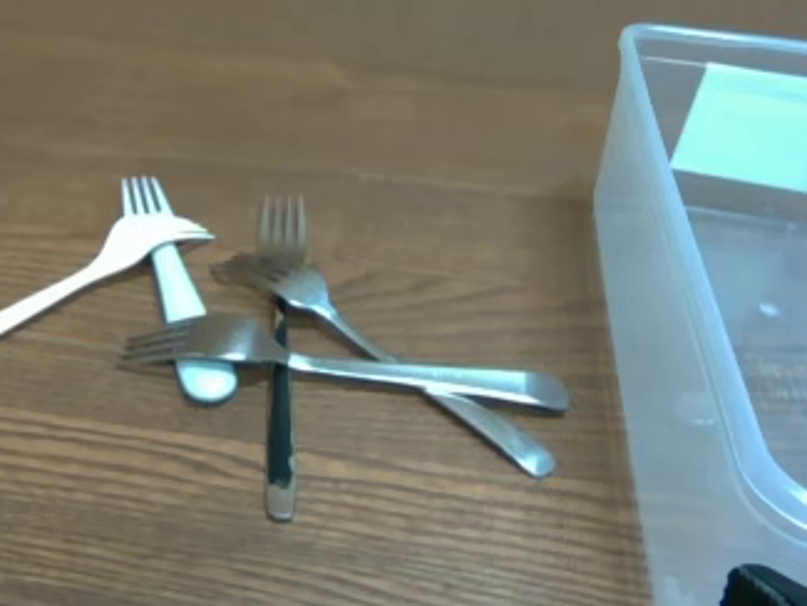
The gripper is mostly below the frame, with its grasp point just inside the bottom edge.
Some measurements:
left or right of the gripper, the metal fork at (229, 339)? left
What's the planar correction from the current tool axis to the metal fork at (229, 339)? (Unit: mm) left: 40mm; down: 85mm
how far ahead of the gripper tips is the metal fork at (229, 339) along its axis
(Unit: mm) 220mm
